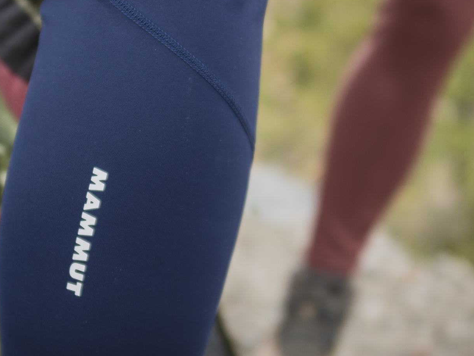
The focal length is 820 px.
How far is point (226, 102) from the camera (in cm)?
42.7
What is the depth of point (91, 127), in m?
0.419
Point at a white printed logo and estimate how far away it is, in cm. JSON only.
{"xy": [86, 231], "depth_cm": 41.9}
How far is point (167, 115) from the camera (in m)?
0.417
